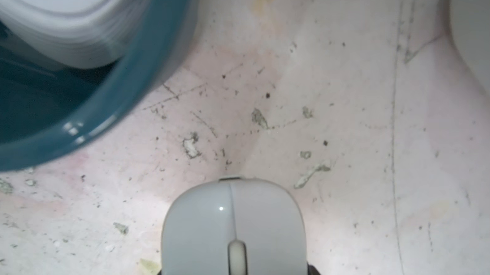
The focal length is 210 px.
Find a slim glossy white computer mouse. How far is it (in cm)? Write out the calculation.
Position in the image: (236, 246)
Endpoints: (162, 264), (307, 264)
Span in pixels = 307 - 162 = 145 px
Real span: about 5.3 cm
Depth = focal length * real span / span in pixels = 210 * 5.3 / 145 = 7.7 cm
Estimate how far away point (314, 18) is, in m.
0.093
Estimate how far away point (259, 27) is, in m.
0.094
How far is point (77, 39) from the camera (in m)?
0.070
